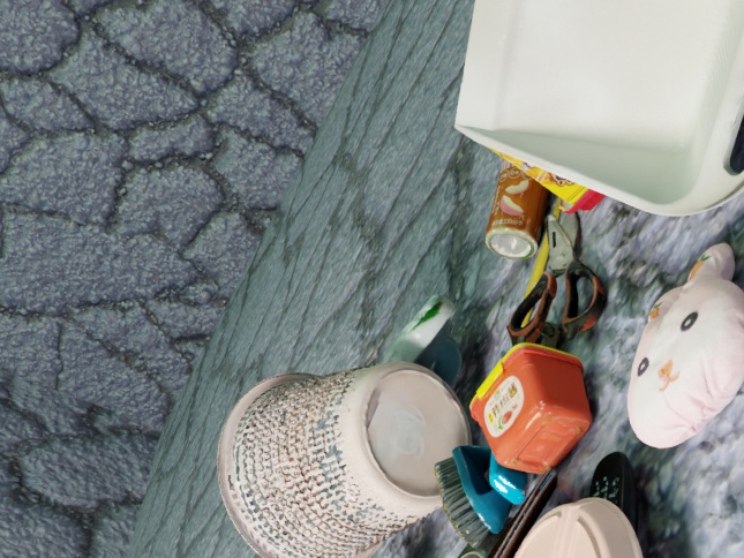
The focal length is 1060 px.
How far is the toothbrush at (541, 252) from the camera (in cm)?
108.8
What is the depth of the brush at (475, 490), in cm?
95.3
